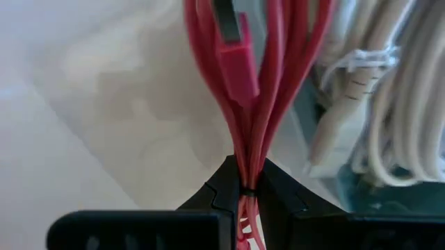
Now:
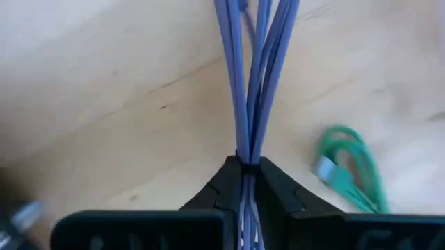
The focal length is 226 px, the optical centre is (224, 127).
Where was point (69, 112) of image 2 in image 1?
out of view
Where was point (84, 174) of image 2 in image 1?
out of view
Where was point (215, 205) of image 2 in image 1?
on the gripper
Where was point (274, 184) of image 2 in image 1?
on the gripper
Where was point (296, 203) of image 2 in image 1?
on the gripper
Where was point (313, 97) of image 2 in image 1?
out of view
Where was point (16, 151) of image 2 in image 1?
out of view
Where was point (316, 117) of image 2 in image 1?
out of view
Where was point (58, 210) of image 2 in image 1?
out of view
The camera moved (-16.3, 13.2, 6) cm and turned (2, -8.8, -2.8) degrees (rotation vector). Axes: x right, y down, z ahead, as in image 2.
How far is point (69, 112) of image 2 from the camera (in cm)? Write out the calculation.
Same point in image 1: out of view, so can't triangulate
Depth ≈ 12.7 cm
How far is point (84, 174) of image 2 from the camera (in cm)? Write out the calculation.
Same point in image 1: out of view, so can't triangulate
Depth ≈ 13.9 cm
